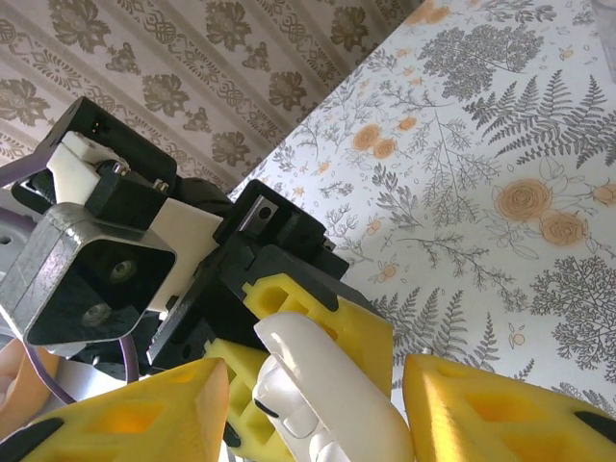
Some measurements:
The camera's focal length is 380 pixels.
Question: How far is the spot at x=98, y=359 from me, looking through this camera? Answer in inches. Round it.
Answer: Depth: 15 inches.

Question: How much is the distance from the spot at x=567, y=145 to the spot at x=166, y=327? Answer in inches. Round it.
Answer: It's about 13 inches.

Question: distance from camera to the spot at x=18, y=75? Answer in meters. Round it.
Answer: 0.50 meters.

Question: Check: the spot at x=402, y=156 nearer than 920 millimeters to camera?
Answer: yes

